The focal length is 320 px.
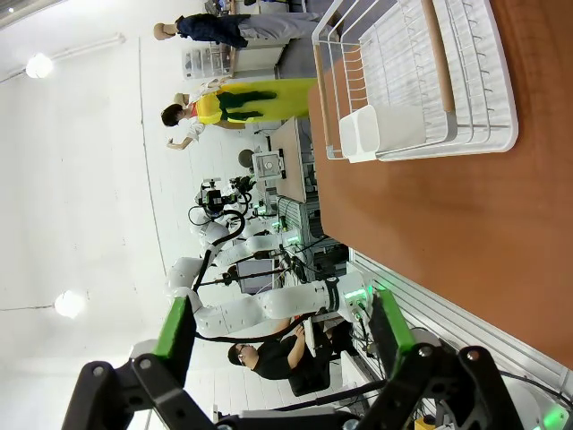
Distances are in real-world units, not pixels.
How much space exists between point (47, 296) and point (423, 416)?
5945 mm

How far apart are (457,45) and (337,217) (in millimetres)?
829

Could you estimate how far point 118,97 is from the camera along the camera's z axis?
479.0 cm

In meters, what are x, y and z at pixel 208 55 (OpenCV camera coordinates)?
(-1.545, -3.238, 5.660)

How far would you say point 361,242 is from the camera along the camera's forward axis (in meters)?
0.981

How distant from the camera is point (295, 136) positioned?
2283mm

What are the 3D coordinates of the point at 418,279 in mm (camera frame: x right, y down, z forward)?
(285, 128, 662)

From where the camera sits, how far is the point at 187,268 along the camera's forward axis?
120.1 cm

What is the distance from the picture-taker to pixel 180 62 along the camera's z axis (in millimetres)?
5245

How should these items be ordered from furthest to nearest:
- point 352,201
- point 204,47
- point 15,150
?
point 204,47
point 15,150
point 352,201

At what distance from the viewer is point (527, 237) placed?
353mm

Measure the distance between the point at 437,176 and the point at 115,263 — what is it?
17.754ft

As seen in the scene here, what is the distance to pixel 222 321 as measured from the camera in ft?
3.563

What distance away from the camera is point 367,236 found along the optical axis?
3.043 ft

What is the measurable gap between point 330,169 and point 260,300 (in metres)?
0.545

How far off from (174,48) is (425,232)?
602.4cm

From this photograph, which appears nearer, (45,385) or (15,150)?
(45,385)

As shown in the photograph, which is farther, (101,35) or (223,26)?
(101,35)

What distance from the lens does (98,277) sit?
4.809 metres

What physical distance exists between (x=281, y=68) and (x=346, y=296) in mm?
5868

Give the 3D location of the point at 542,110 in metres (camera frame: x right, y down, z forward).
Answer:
(0.316, -0.137, 0.298)

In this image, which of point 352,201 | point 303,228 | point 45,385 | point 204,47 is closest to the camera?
point 352,201

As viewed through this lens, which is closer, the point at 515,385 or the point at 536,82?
the point at 536,82
